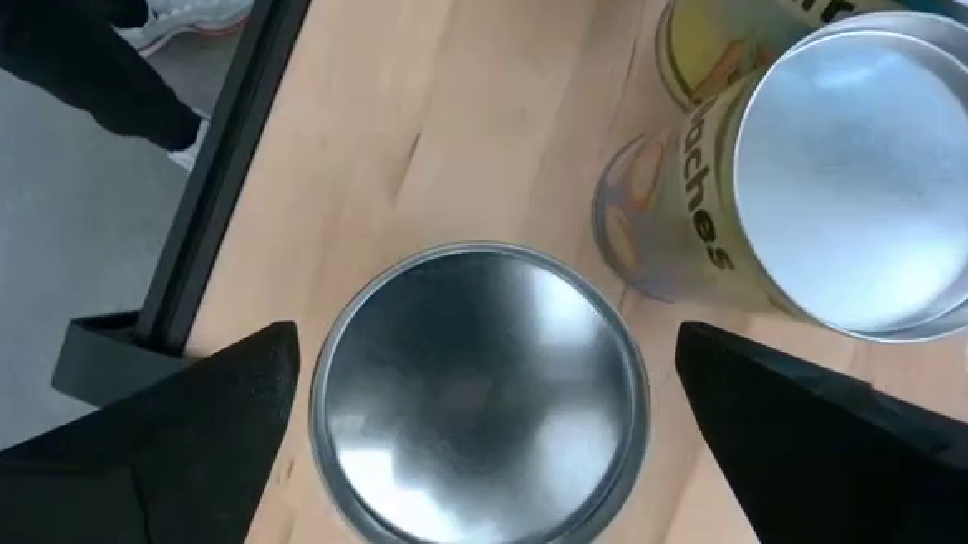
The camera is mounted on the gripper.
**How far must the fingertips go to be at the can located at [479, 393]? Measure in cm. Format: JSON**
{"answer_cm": 1.2}

